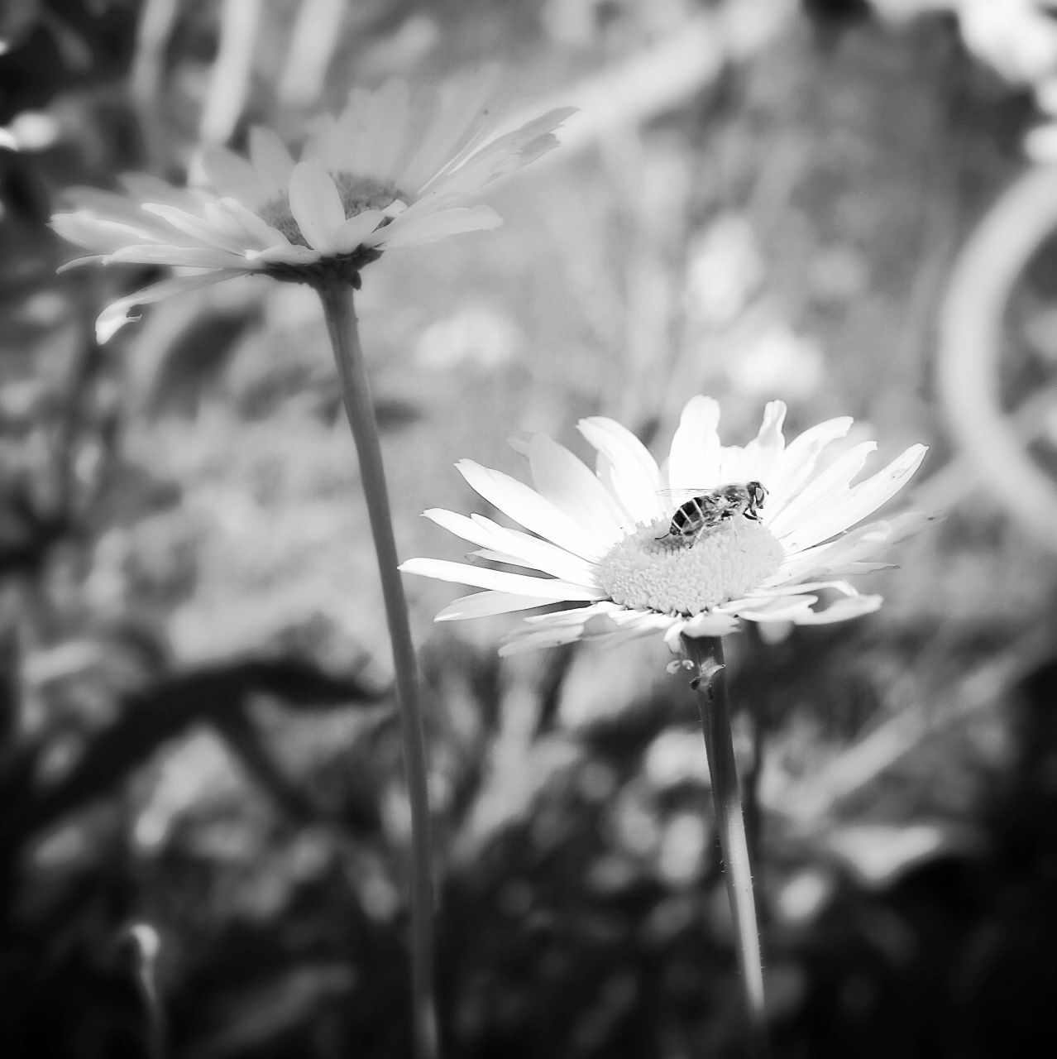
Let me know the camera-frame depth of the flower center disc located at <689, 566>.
It's about 18 cm away.
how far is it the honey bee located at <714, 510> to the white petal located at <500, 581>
It's about 3 cm.
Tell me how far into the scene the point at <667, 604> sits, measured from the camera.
Close to 18 cm.
